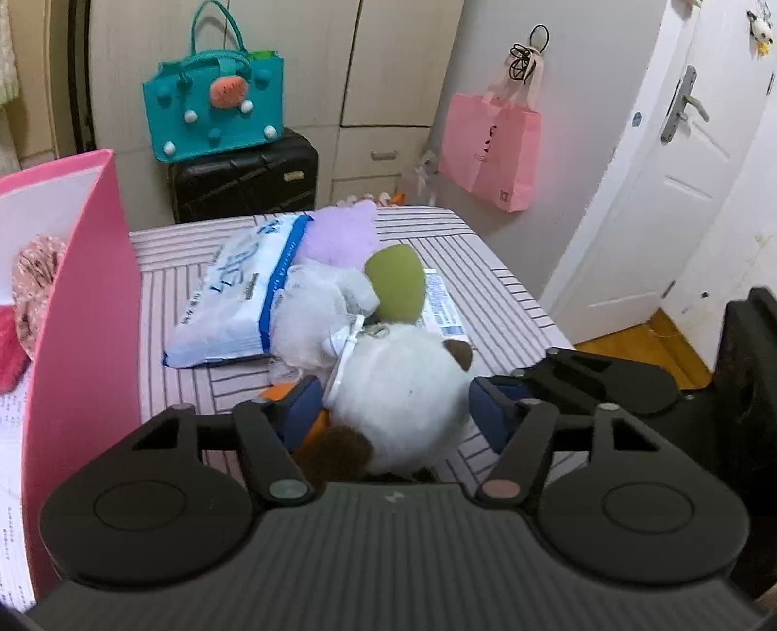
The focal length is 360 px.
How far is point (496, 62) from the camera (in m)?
0.823
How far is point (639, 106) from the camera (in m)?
0.529
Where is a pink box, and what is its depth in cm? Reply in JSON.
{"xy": [82, 309], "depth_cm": 10.6}
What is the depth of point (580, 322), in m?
1.090
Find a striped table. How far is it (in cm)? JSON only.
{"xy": [485, 271], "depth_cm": 32.5}
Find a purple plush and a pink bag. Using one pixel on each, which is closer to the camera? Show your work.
Purple plush: pixel (339, 233), depth ≈ 25.9 cm
Pink bag: pixel (491, 145), depth ≈ 83.5 cm
Comparison: 25.9 < 83.5
Answer: purple plush
